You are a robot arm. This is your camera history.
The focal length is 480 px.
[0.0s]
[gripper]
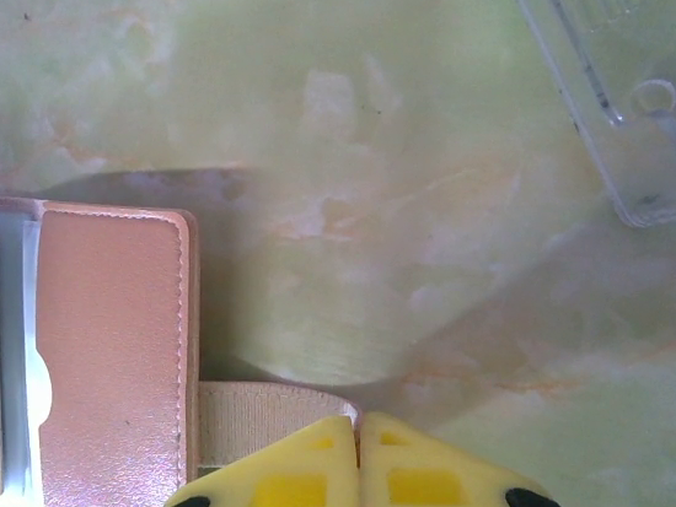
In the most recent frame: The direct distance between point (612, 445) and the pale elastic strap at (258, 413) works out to 7.6 cm.
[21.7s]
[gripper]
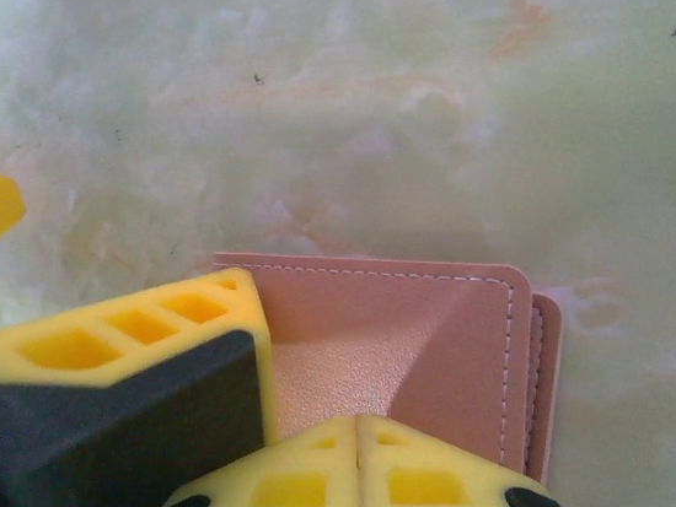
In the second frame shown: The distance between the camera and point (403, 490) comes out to 7.2 cm.
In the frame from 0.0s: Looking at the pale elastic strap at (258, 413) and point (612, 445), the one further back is the pale elastic strap at (258, 413).
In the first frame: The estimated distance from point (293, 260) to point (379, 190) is 2.7 cm.
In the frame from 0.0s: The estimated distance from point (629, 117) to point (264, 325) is 8.8 cm.
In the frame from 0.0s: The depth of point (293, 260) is 11.3 cm.
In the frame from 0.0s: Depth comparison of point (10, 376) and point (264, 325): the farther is point (10, 376).
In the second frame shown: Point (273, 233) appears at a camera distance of 12.2 cm.
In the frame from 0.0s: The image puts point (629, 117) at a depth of 8.1 cm.
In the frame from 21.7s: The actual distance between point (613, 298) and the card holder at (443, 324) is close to 3.2 cm.
